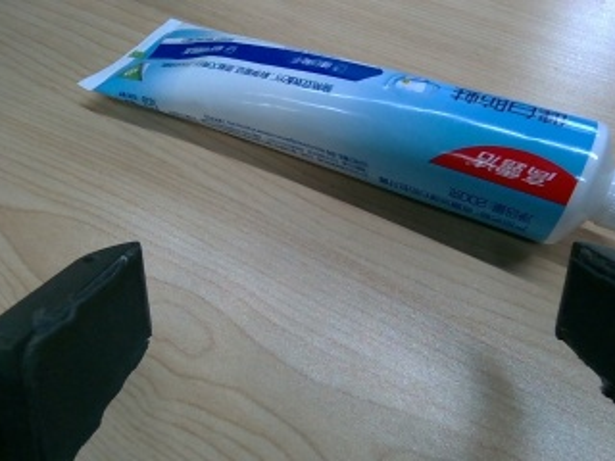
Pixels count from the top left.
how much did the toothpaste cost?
can't tell from the photo
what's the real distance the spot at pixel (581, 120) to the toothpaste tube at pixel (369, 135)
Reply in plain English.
The distance is about 2.3 inches.
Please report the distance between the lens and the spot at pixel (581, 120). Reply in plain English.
About 4.5 inches from the camera.
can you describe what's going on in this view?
a blue and white toothpaste tube with a red patch and chinese lettering is lying on its side across a light wood-grain surface. two dark gripper fingers poke in from the left and right edges, and nothing is held between them.
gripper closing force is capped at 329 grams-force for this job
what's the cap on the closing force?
it's capped at 329 grams-force.
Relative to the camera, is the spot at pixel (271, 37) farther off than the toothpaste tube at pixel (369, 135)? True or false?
true
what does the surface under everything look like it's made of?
it looks like light wood or a wood-grain laminate.
